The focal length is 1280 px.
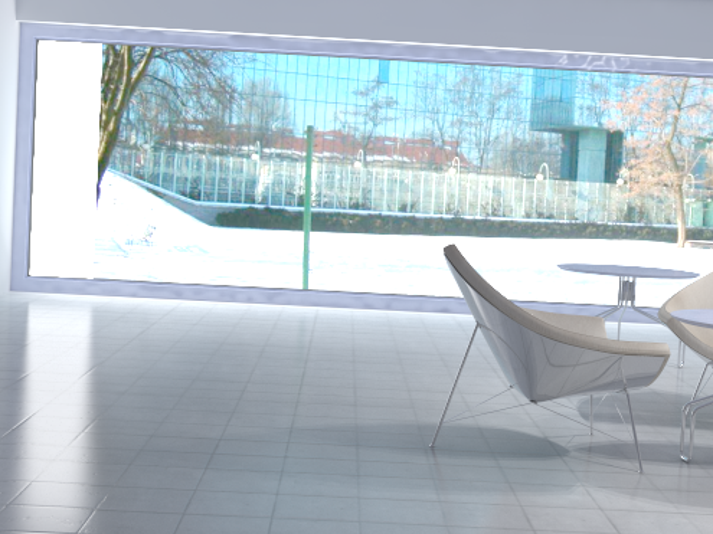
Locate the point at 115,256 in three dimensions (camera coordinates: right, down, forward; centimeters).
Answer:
(-211, -9, 1126)

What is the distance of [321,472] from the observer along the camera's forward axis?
424 centimetres

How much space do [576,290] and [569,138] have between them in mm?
1339

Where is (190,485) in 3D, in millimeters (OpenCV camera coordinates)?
(-513, 679, 3976)

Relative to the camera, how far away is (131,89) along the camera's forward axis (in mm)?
11154

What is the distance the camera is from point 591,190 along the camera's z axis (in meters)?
11.2

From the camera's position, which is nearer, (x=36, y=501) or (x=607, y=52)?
(x=36, y=501)

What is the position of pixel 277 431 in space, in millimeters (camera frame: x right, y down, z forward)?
(-302, 627, 4892)

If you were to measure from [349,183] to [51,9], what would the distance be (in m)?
3.09

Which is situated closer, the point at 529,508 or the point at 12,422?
the point at 529,508

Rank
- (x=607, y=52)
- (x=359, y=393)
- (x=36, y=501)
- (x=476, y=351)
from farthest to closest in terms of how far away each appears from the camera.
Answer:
(x=607, y=52) → (x=476, y=351) → (x=359, y=393) → (x=36, y=501)

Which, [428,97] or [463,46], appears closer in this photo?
[463,46]

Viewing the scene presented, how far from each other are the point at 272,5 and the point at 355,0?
0.60 metres

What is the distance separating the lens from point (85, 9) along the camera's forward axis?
9.35 metres

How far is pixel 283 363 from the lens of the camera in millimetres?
6650

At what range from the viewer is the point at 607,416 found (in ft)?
18.3

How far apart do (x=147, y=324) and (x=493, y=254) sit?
4.16 meters

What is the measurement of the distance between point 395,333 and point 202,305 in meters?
1.73

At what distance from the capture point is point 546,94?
36.7 ft

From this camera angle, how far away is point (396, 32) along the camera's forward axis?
9.38 m

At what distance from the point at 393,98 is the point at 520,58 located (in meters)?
1.88

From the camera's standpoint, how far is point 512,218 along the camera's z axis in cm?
1126

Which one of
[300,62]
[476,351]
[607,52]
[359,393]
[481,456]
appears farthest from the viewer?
[300,62]
